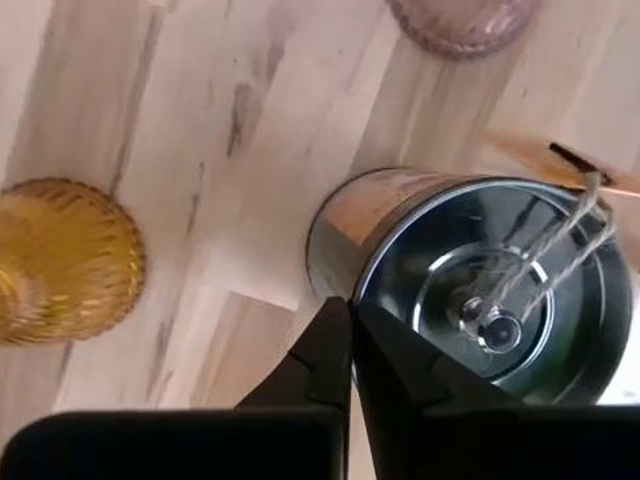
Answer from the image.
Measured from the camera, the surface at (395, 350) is 75 mm away.
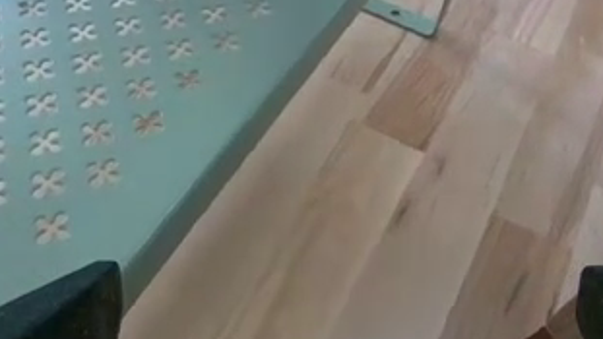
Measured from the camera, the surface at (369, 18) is 405 mm away.
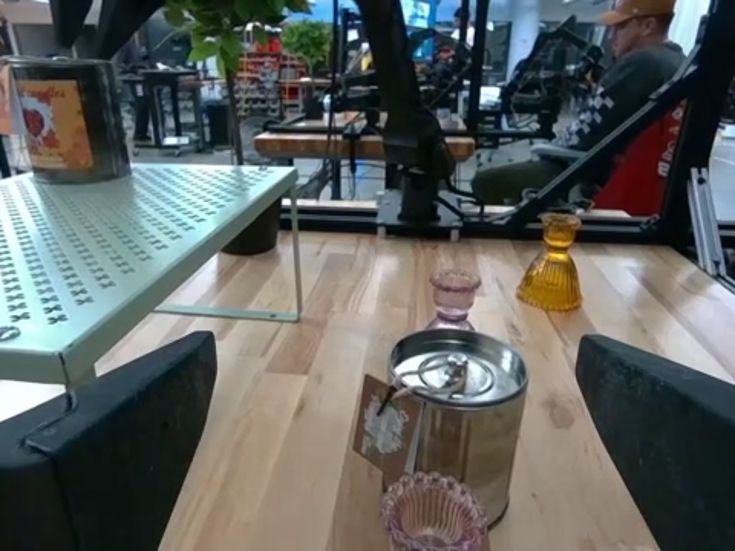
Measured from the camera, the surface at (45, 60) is 365 mm away.
